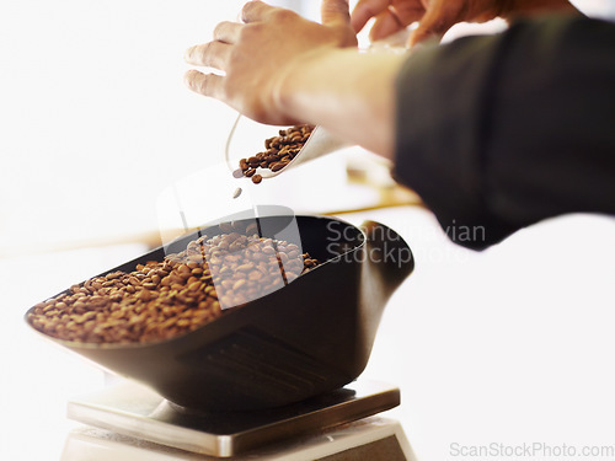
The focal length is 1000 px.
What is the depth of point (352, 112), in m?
0.519
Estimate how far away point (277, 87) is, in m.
0.551
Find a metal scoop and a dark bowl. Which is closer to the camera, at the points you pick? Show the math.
Metal scoop: pixel (303, 156), depth: about 69.5 cm
Dark bowl: pixel (273, 326), depth: about 63.0 cm
Comparison: 63.0 < 69.5
Closer to the camera: dark bowl
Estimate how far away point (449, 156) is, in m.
0.491
